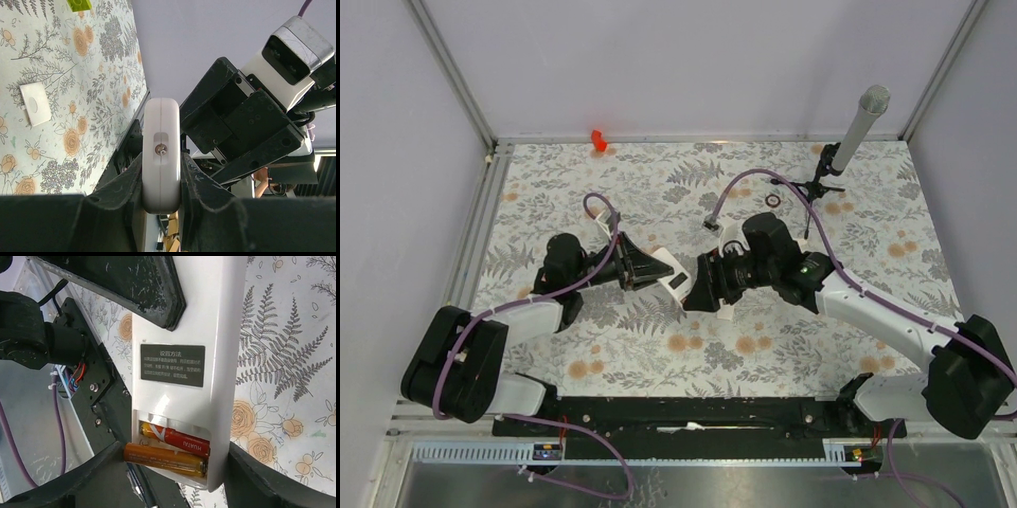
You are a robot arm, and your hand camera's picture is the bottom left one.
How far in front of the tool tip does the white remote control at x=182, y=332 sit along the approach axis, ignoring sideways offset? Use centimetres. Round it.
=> 2 centimetres
